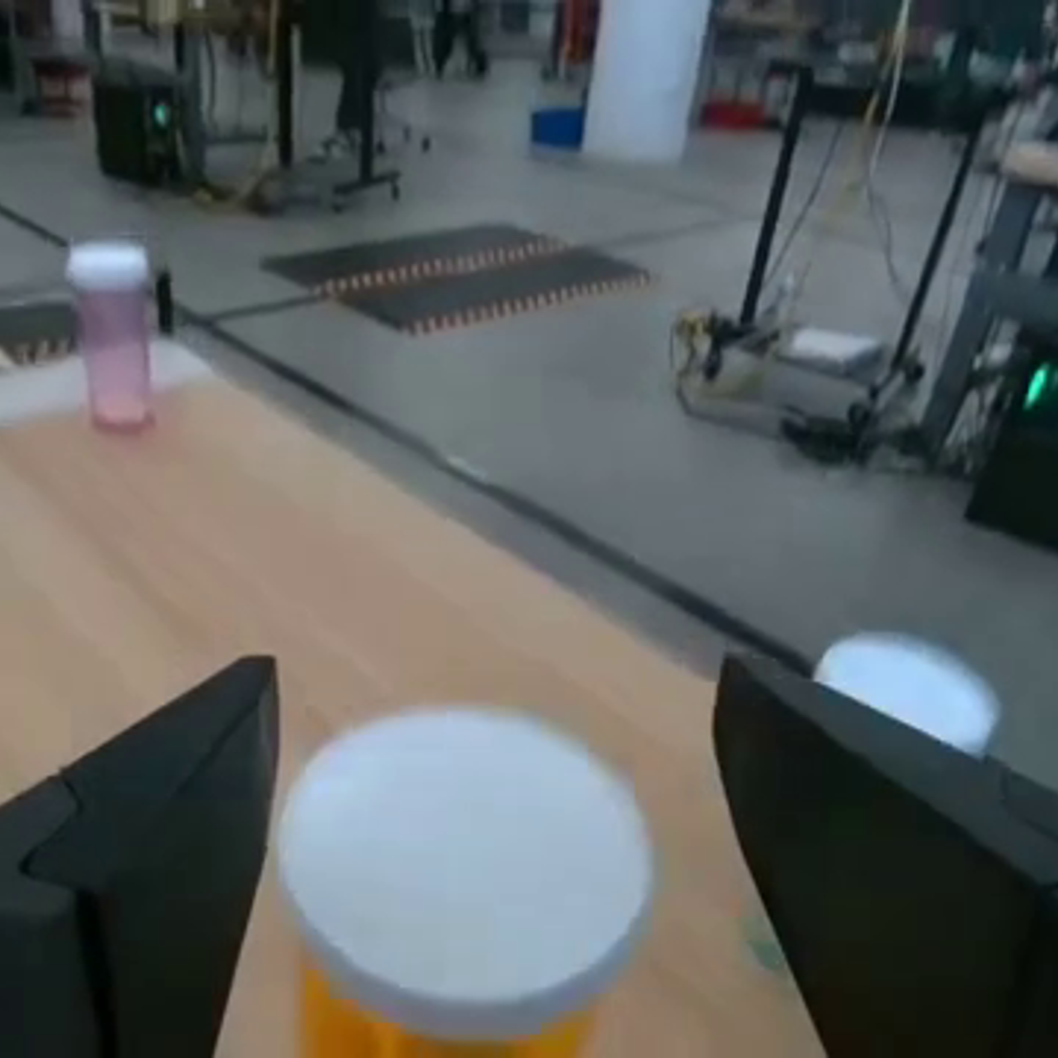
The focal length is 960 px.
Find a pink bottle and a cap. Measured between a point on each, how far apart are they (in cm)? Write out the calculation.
Pink bottle: at (110, 268), depth ≈ 32.9 cm
Cap: at (462, 839), depth ≈ 10.9 cm
Gap across the image ≈ 16.7 cm
Depth gap = 32.9 − 10.9 = 22.0 cm
Straight-line distance = √(gap across the image² + depth gap²) = √(16.7² + 22.0²) = 27.6 cm
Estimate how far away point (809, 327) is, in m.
3.363
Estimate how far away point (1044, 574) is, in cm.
223.9
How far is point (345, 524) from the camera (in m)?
0.297
